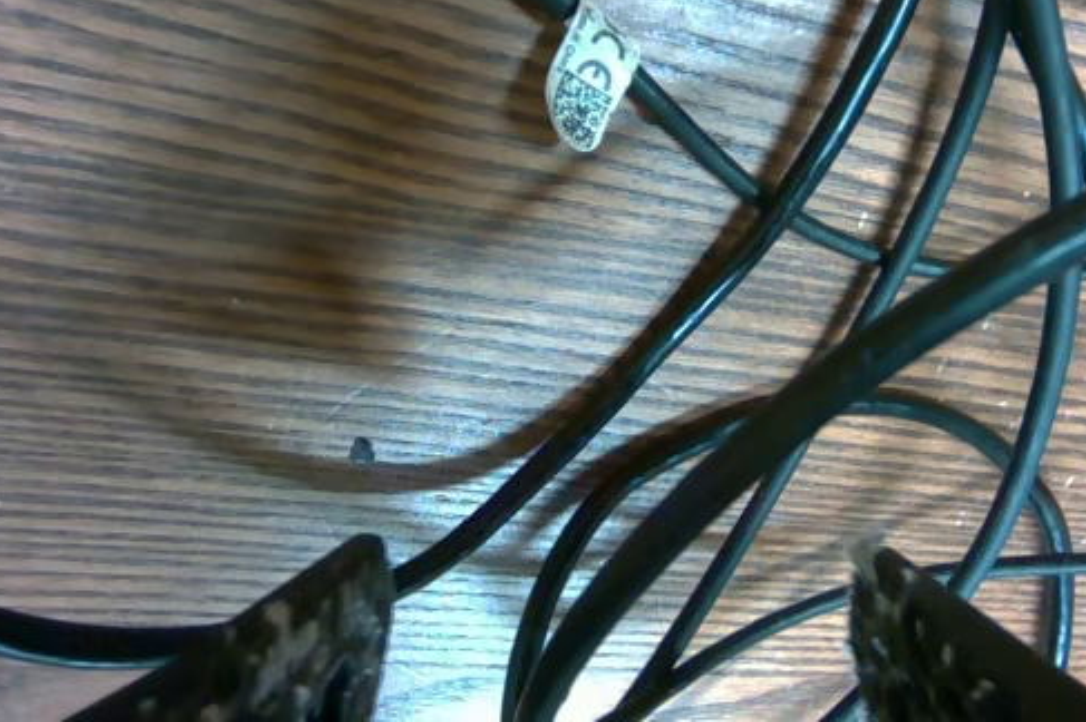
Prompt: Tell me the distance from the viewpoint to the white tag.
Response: 9.2 cm.

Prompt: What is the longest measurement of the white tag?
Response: I make the white tag about 1.6 cm.

